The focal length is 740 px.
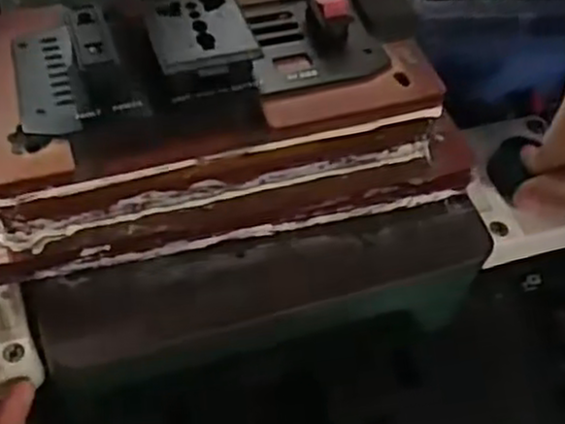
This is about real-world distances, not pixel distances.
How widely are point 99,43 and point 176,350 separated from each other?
0.121 meters

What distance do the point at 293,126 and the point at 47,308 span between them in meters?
0.119

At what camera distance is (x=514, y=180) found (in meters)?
0.356

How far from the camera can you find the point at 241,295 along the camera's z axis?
11.70 inches

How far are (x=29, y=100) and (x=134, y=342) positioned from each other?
10.0cm

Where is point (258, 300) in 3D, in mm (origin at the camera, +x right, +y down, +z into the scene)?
(-10, 36, 298)

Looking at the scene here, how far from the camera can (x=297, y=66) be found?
29.9cm

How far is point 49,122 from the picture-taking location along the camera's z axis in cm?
26.8

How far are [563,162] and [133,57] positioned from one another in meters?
0.184

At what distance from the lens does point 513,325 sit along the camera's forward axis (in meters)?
0.375

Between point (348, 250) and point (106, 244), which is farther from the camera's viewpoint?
point (348, 250)

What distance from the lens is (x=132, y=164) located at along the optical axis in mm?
269

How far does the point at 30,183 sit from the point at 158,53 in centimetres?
6.8

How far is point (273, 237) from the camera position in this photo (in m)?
0.316

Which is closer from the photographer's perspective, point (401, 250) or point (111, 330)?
point (111, 330)

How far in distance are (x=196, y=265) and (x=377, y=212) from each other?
8.3 cm

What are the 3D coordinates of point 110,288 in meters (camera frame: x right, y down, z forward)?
(-0.069, 0.031, 0.292)

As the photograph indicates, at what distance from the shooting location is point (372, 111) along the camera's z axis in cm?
29.5

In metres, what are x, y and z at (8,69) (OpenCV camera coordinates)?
(-0.106, -0.055, 0.281)

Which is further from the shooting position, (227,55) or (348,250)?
(348,250)

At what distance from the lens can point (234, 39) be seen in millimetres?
287
